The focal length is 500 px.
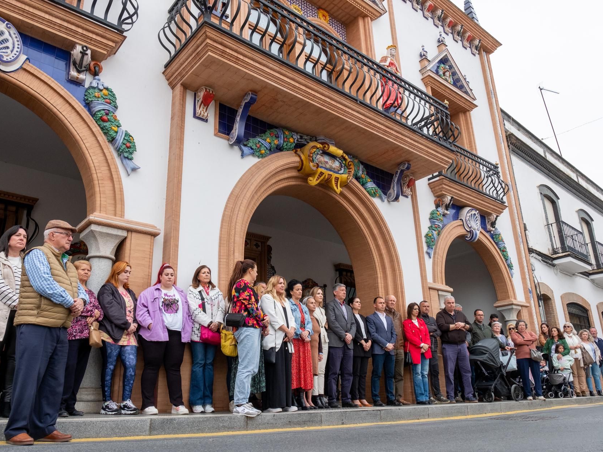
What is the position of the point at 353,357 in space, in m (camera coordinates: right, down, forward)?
(0.80, 2.02, 7.75)

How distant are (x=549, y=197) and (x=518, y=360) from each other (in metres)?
9.91

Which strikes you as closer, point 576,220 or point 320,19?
point 320,19

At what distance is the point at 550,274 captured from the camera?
1562 centimetres

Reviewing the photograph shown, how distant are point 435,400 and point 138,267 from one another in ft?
18.8

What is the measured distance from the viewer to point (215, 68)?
7068 millimetres

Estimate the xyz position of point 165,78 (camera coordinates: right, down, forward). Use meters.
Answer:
(-2.03, -2.21, 7.49)

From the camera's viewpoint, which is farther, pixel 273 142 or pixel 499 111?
pixel 499 111

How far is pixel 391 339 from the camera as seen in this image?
8.22 meters

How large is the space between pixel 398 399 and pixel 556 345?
5117 millimetres

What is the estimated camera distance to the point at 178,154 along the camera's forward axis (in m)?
7.01

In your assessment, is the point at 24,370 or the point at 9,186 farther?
the point at 9,186

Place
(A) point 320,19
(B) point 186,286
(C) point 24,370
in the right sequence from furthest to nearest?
1. (A) point 320,19
2. (B) point 186,286
3. (C) point 24,370

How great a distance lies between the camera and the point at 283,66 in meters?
7.55

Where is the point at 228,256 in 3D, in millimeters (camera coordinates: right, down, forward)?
(-1034, 438, 7091)

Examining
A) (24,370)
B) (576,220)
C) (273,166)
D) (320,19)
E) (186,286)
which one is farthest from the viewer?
(576,220)

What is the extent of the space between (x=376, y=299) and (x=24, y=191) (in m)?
6.38

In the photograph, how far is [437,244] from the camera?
11067mm

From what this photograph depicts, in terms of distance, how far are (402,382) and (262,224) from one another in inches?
201

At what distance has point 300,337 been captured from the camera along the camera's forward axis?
6.74 m

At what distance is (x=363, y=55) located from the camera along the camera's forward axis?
9.04m

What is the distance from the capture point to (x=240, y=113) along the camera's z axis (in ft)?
25.2

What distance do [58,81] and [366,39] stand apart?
24.4ft
